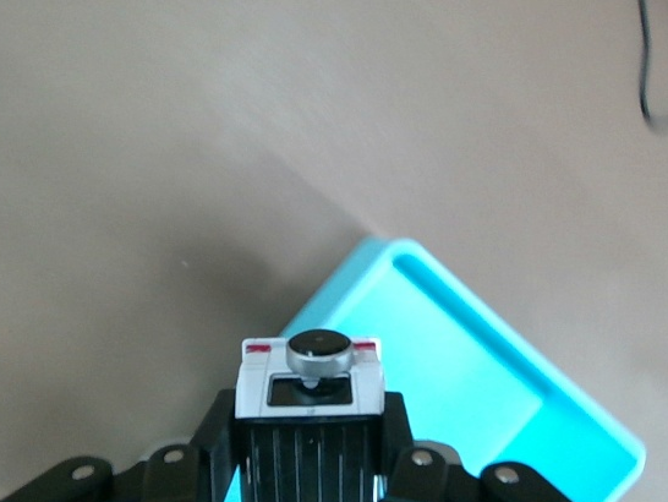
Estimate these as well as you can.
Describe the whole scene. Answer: A black gripper with a white and silver part reaches in from the bottom of the photo, in front of a bright blue tray. The tray sits on a plain grayish-beige surface with a soft shadow to its left. Part of a dark cord shows in the top right corner.
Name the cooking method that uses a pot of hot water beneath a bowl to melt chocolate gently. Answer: A double boiler, or bain-marie
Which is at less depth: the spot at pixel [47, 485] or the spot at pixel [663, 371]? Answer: the spot at pixel [47, 485]
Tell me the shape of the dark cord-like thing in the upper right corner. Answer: It is long, thin and slightly curved.
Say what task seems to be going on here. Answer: The gripper is positioned over a tray, perhaps to place something in it or pick something up, though no object to move is in view.
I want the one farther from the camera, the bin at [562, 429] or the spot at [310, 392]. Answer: the bin
